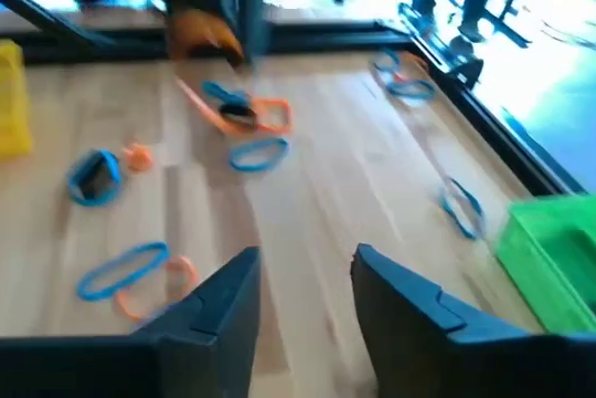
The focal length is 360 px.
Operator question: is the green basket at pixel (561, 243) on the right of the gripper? Yes.
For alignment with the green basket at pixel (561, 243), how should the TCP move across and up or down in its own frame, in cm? 27 right, 11 down
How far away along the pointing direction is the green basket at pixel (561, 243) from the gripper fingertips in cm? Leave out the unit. 22
